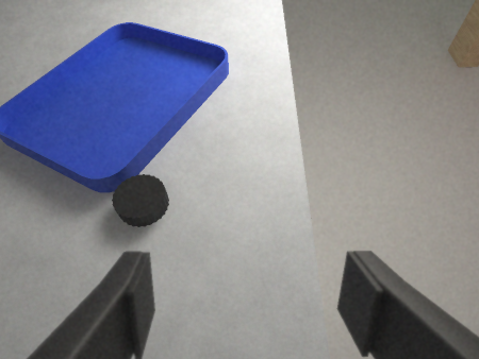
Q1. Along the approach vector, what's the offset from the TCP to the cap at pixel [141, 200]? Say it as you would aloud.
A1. Twenty-two centimetres.

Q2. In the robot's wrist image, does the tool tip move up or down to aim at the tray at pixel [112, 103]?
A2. Up.

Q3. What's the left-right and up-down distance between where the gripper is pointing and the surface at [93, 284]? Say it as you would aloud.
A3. Left: thirteen centimetres; down: twelve centimetres.

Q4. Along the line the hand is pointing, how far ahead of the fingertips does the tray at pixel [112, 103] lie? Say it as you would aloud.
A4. Thirty-eight centimetres.

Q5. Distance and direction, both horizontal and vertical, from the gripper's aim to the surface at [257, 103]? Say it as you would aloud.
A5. Right: four centimetres; up: four centimetres.

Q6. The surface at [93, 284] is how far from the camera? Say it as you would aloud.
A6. Thirty centimetres.

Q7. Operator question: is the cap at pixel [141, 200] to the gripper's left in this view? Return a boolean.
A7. True

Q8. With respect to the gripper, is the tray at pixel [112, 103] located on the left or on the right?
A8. Left.

